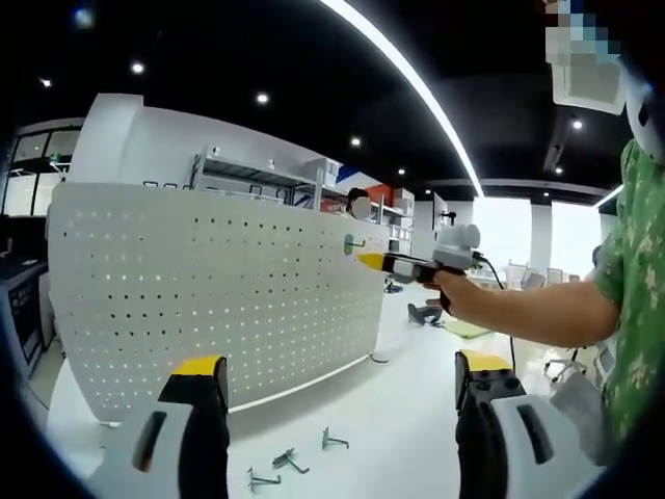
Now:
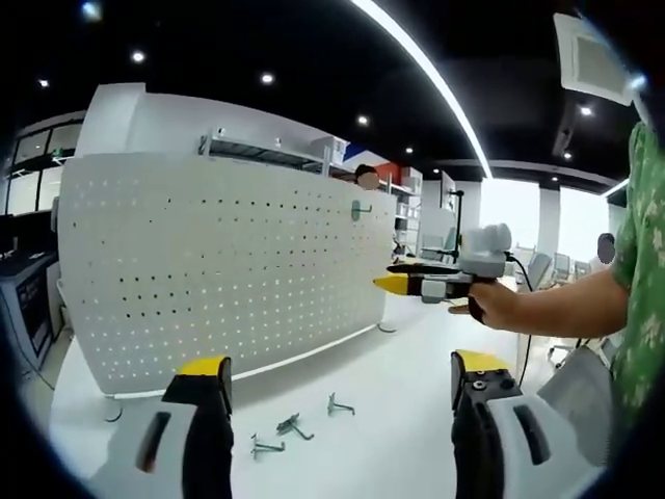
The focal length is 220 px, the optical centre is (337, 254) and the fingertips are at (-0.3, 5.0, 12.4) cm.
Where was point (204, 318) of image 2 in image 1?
[194, 340]
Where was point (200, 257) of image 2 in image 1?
[189, 281]
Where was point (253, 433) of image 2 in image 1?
[249, 467]
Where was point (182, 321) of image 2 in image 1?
[172, 343]
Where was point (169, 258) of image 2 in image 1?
[160, 277]
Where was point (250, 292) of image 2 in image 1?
[242, 316]
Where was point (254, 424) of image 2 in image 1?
[249, 458]
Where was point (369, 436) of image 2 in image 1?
[363, 468]
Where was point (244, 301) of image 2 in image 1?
[236, 325]
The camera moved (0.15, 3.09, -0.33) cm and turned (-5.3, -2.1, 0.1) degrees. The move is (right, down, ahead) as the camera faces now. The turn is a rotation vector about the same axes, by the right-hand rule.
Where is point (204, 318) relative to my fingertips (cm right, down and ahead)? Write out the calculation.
Match in image 1: (194, 340)
Lens distortion: too large to triangulate
Depth ≈ 27.7 cm
Right of the camera ≈ -20.1 cm
Down from the camera ≈ 9.6 cm
Offset = (right, down, depth) − fingertips = (-20.1, 9.6, 27.7) − (-0.3, 5.0, 12.4) = (-19.8, 4.6, 15.3) cm
Between the fingers? no
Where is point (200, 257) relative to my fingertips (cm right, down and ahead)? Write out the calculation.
Match in image 1: (189, 281)
Lens distortion: too large to triangulate
Depth ≈ 26.3 cm
Right of the camera ≈ -19.2 cm
Down from the camera ≈ 0.3 cm
Offset = (right, down, depth) − fingertips = (-19.2, 0.3, 26.3) − (-0.3, 5.0, 12.4) = (-18.9, -4.7, 13.9) cm
Between the fingers? no
